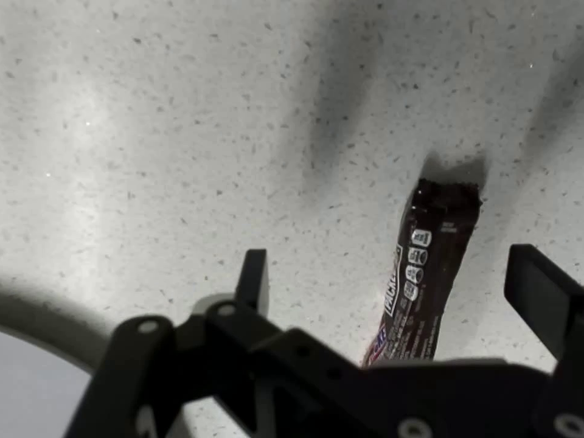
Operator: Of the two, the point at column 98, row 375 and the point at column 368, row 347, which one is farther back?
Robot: The point at column 368, row 347
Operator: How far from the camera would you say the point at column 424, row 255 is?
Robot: 191mm
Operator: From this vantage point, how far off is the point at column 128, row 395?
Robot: 85mm
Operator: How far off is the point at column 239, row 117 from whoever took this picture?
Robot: 186mm
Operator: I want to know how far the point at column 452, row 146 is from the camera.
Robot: 197mm
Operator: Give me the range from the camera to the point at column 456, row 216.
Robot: 188mm
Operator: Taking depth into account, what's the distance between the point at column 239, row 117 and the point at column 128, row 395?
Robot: 127mm
